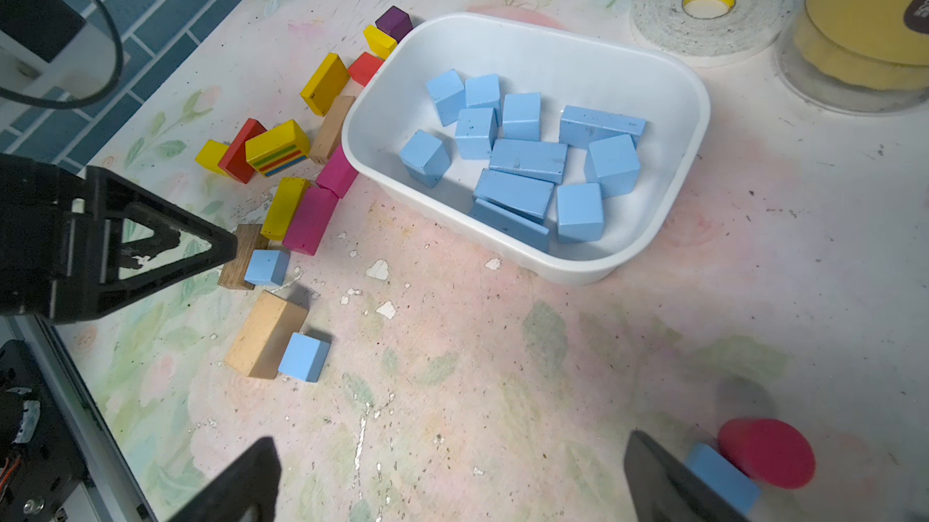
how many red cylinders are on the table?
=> just one
Is the separation between the loose blue block located at (720, 475) and the tool tip below 8cm? True or false?
=> false
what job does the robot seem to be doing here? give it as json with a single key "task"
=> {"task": "sorting the blue blocks into the white tub"}
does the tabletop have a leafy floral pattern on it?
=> yes, it does
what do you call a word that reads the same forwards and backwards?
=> it's called a palindrome, like "level".
Where does the red cylinder located at (767, 451) sit laterally compared with the fingertips?
=> It's 16.4cm to the right.
